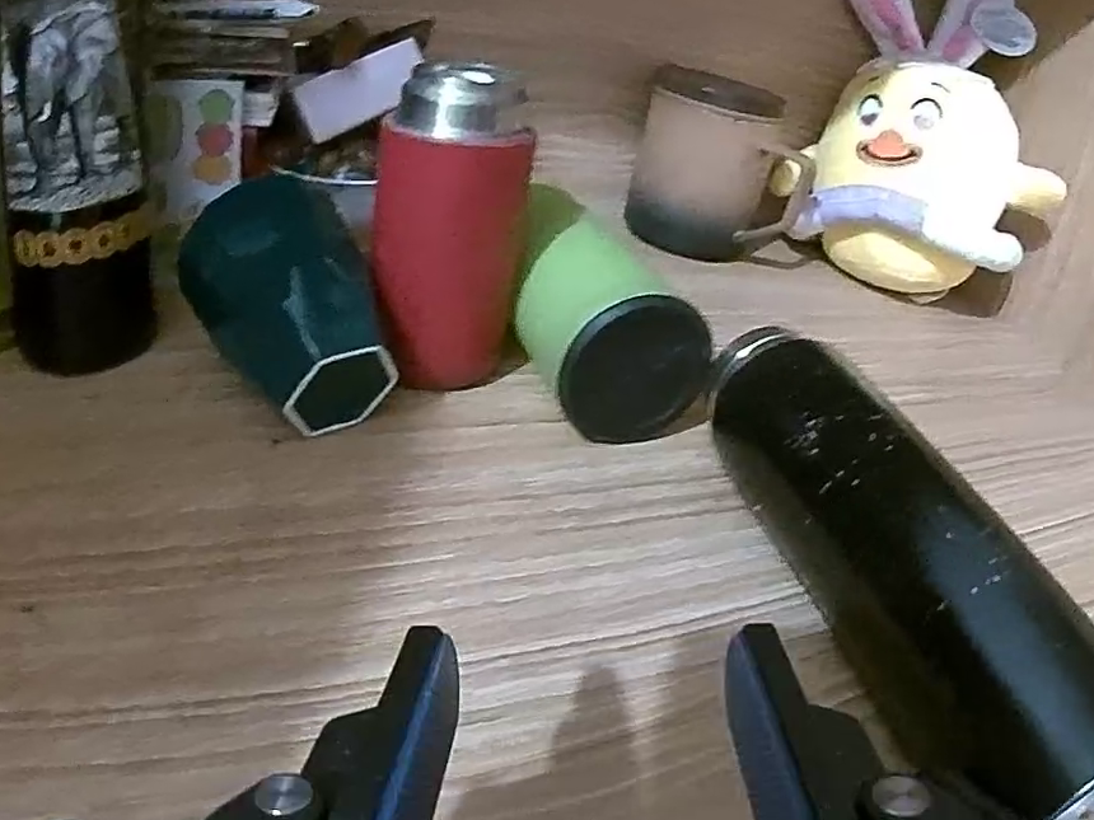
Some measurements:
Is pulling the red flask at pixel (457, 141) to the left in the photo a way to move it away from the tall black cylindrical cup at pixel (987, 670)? Yes.
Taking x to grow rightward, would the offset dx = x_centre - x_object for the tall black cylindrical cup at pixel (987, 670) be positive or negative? Negative.
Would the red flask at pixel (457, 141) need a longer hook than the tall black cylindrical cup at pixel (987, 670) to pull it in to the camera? Yes.
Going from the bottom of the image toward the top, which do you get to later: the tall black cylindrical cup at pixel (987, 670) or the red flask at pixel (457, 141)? The red flask.
